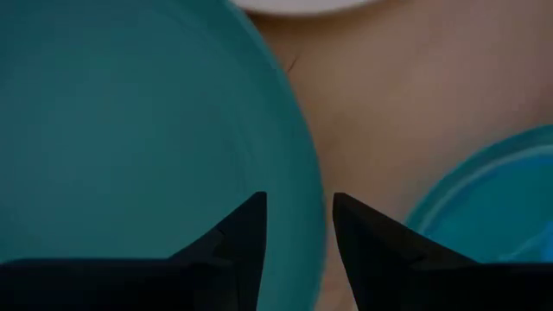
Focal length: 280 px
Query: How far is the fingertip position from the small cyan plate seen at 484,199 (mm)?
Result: roughly 89 millimeters
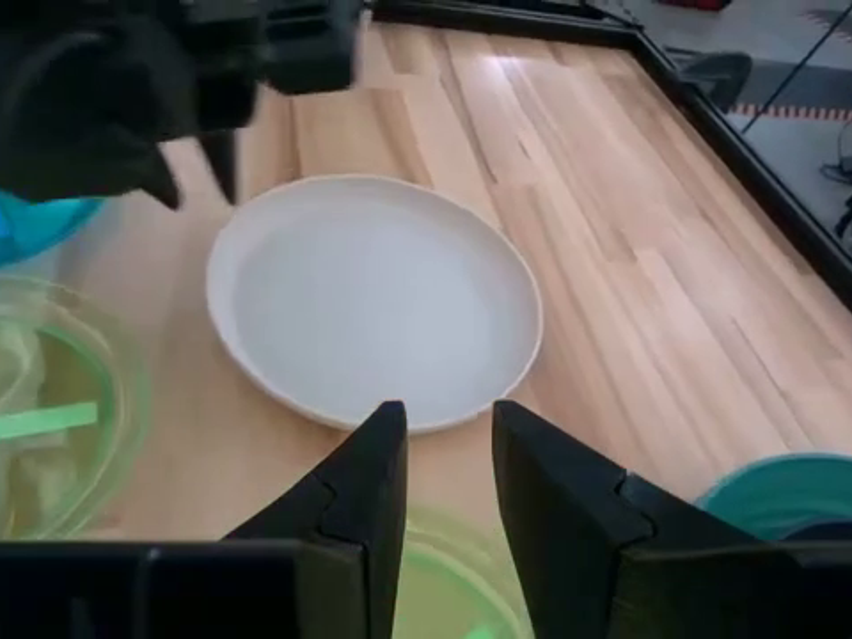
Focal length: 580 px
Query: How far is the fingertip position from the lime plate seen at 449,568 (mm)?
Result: roughly 163 millimeters
